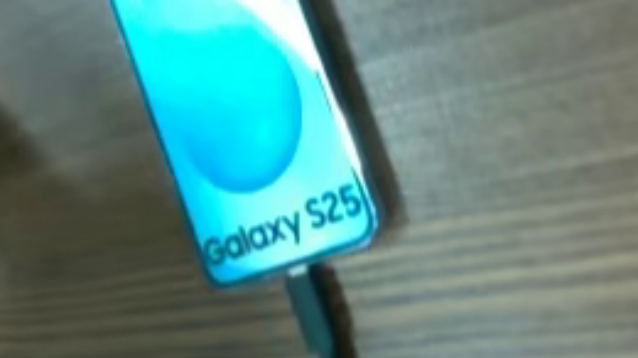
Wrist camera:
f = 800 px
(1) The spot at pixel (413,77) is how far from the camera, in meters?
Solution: 0.215
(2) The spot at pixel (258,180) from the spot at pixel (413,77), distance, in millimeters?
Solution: 57
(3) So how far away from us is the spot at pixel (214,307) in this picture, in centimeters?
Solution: 26.8
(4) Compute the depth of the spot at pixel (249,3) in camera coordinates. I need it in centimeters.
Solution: 23.0
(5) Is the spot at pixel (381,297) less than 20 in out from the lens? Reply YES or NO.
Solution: YES
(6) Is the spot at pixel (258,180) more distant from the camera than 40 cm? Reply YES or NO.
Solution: NO
